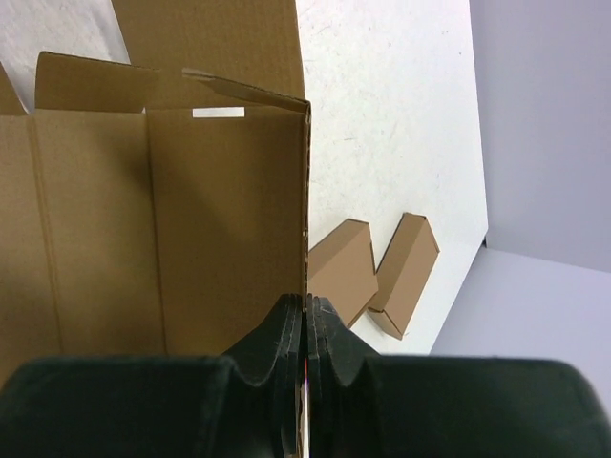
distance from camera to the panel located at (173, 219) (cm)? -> approx. 20.1 centimetres
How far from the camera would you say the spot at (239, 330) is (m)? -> approx. 0.190 metres
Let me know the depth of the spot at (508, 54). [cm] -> approx. 53.2 centimetres
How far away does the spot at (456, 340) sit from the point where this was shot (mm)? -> approx. 694 millimetres
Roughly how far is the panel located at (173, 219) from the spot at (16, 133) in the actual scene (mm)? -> approx. 77 millimetres
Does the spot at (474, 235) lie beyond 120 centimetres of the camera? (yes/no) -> no
